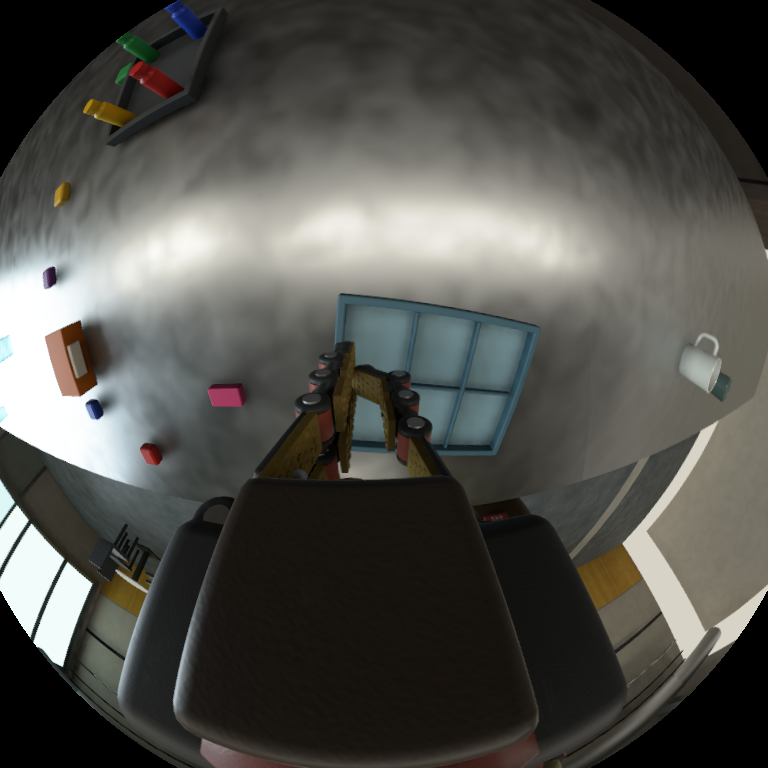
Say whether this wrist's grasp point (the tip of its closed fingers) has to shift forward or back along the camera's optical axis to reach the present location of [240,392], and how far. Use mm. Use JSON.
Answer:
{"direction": "forward", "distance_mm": 94}

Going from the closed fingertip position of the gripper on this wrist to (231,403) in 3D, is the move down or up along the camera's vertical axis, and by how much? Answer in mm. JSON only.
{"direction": "down", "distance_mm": 23}

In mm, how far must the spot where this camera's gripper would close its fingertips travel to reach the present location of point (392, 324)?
94

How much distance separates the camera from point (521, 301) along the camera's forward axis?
0.815 feet

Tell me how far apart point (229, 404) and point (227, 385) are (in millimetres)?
22

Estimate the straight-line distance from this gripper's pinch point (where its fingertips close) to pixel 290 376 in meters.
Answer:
0.134

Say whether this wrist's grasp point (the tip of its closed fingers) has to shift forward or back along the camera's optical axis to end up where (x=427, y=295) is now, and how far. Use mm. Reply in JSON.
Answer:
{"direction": "forward", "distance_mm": 74}

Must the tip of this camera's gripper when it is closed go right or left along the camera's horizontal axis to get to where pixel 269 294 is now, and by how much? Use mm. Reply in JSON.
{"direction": "left", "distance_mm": 99}

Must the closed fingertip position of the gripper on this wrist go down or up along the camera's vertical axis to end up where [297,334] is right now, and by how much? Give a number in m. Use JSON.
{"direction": "up", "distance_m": 0.049}

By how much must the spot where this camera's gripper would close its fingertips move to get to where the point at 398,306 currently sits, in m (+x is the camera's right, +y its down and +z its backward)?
(0.026, -0.066, -0.052)

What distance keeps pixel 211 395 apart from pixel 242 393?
4.0 centimetres

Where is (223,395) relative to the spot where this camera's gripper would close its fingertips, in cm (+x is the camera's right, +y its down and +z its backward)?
(-16.9, 1.4, -9.1)

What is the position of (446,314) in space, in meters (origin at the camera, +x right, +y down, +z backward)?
(0.056, -0.062, -0.226)

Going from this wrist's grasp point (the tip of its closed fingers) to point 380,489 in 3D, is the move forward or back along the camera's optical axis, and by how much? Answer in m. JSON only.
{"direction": "back", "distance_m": 0.138}

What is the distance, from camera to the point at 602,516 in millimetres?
2756

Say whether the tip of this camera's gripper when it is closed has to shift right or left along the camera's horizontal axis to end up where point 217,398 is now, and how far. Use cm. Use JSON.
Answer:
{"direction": "left", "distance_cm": 17.8}

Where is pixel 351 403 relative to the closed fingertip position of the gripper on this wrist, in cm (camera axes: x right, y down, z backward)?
(-0.6, 1.2, 1.6)

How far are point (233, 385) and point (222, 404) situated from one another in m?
0.028

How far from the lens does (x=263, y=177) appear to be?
6.98 inches

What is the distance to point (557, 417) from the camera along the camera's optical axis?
0.323 meters
